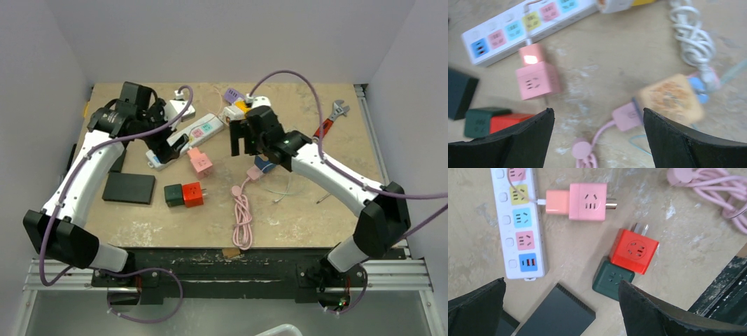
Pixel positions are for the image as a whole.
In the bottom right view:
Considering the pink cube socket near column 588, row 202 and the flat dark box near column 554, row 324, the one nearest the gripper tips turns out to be the pink cube socket.
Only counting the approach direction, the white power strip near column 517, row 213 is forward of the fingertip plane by 20 cm.
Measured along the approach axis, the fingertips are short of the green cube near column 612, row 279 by 9 cm.
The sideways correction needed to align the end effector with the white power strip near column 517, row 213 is 9 cm to the left.
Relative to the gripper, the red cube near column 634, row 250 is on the right.
